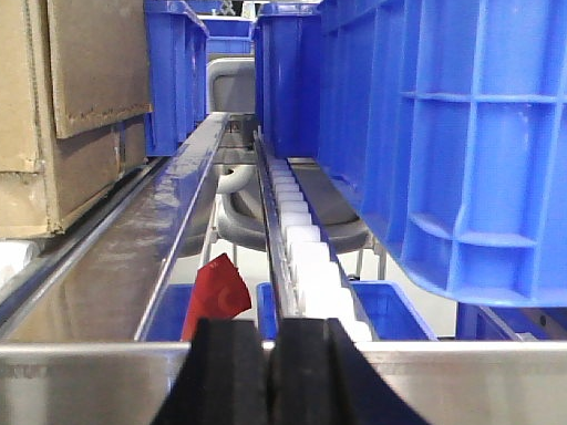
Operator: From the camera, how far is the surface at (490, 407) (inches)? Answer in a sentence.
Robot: The surface at (490, 407) is at a depth of 7 in.
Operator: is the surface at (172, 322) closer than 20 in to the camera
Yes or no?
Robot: yes
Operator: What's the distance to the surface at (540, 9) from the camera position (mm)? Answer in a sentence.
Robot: The z-distance from the camera to the surface at (540, 9) is 212 mm.
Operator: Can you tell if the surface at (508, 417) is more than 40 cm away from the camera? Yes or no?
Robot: no
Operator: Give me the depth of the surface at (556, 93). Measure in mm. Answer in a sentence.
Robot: The camera sees the surface at (556, 93) at a depth of 217 mm.
